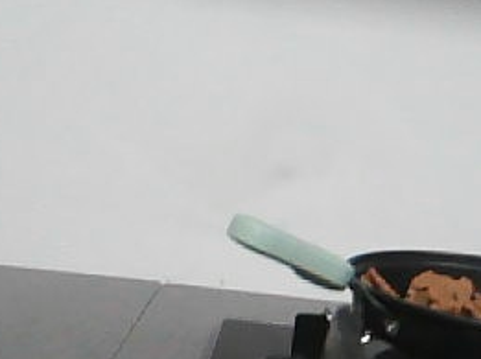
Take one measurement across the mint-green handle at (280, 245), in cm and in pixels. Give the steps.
Real size: about 6.3 cm
Edges: (231, 221), (350, 280)
Size in the image = sqrt((350 - 231)^2 + (280 - 221)^2) = 133 px
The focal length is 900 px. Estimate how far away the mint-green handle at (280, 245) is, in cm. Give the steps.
Distance = focal length * real size / size in the image = 900 * 6.3 / 133 = 42.6 cm
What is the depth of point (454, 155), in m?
0.741
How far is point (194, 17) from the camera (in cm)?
71.1
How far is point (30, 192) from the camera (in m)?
0.740
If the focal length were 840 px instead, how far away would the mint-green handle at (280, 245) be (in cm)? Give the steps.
Distance = focal length * real size / size in the image = 840 * 6.3 / 133 = 39.8 cm
